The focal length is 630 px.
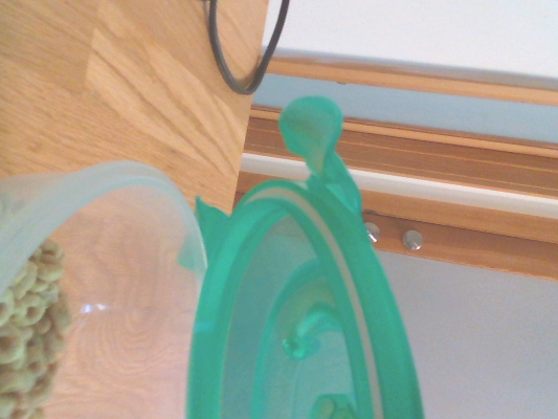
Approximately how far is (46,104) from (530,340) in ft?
6.214

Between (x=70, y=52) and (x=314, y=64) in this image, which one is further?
(x=314, y=64)

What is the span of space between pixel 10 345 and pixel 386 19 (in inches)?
26.77

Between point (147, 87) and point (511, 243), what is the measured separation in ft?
5.956

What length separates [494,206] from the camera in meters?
1.938

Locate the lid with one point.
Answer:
[299, 318]

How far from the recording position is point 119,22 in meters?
0.306

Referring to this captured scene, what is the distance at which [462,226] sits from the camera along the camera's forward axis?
196.7 cm

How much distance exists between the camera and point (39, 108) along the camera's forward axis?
258 millimetres

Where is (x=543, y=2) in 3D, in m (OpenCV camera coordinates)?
(0.300, -0.235, 0.727)

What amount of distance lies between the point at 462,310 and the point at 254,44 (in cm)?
159.9

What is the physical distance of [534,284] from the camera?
1.943m

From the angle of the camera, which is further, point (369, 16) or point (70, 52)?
point (369, 16)

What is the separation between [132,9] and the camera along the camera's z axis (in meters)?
0.316

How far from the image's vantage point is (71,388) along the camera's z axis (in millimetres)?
306

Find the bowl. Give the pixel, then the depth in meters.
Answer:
[28, 298], 0.216 meters

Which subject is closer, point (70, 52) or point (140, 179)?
point (140, 179)

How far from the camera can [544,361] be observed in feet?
6.205

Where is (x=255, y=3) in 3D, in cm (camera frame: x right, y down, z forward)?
(-1.8, -15.9, 48.9)
